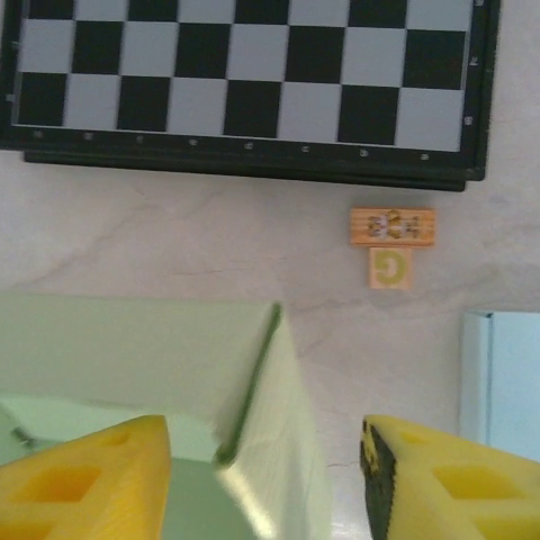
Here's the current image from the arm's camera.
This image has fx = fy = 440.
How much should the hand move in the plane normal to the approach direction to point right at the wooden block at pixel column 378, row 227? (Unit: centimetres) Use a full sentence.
The alignment correction needed for the wooden block at pixel column 378, row 227 in the gripper frame is 8.6 cm to the right and 4.1 cm down.
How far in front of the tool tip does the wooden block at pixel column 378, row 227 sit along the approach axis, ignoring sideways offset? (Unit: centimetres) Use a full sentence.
The gripper's remaining advance to be level with the wooden block at pixel column 378, row 227 is 23.6 cm.
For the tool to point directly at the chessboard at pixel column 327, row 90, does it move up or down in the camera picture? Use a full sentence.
As shown by the wrist cam, the gripper reaches the chessboard at pixel column 327, row 90 in aim by moving up.
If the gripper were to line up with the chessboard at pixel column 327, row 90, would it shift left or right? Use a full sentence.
In this image, the chessboard at pixel column 327, row 90 sits on the gripper's right.
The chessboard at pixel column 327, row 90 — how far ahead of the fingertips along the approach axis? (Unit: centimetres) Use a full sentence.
Depth-wise, along the approach, the chessboard at pixel column 327, row 90 lies in front of the fingers by 25.8 cm.
